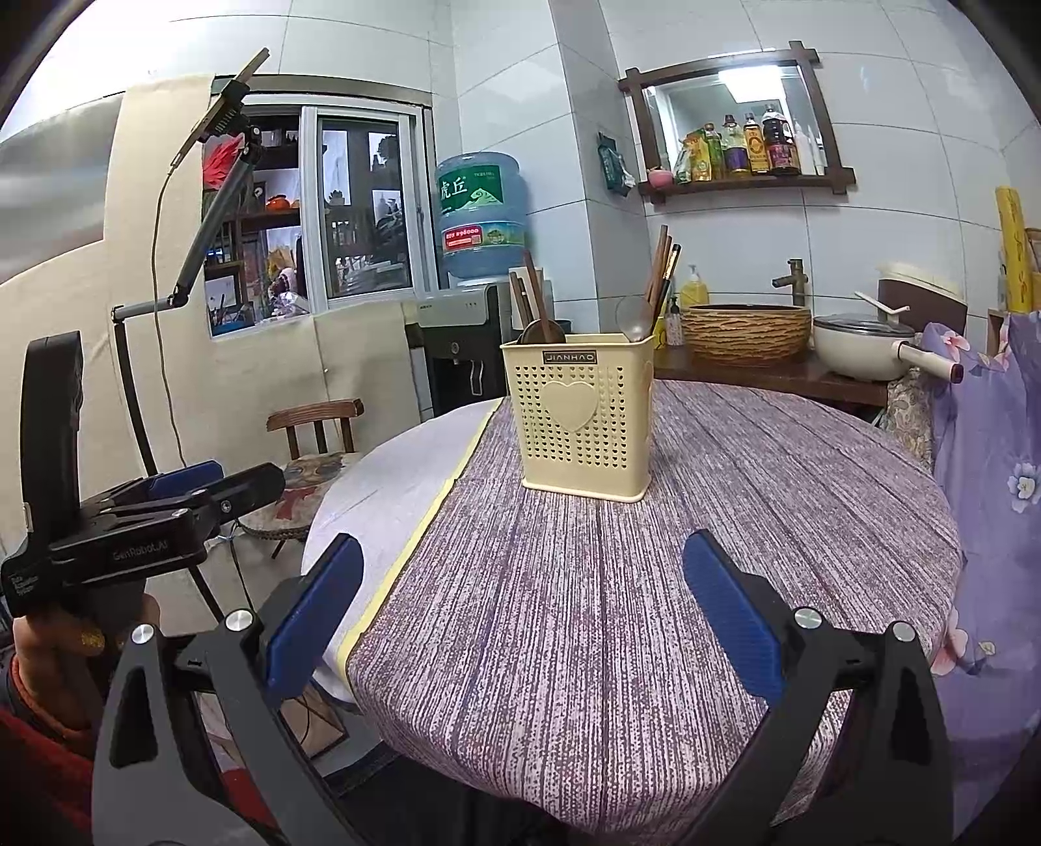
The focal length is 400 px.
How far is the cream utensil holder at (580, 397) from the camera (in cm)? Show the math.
True size ≈ 13.5 cm
Edges: (514, 415), (650, 418)
Apparent size = sqrt((650 - 514)^2 + (418 - 415)^2) = 136 px
Depth = focal length * true size / apparent size = 400 * 13.5 / 136 = 39.7 cm
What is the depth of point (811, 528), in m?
0.28
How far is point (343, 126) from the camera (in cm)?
94.5
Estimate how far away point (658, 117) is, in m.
1.09
